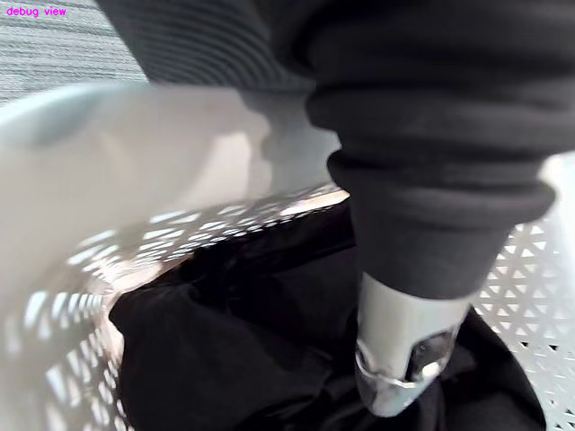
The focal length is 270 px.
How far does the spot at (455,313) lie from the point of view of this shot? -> 6.3 cm
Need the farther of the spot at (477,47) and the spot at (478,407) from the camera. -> the spot at (478,407)
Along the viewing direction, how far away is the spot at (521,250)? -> 19.0 cm
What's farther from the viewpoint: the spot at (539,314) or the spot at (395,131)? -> the spot at (539,314)
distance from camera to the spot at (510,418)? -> 15.2 cm
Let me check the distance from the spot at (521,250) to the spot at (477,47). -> 20.9 cm
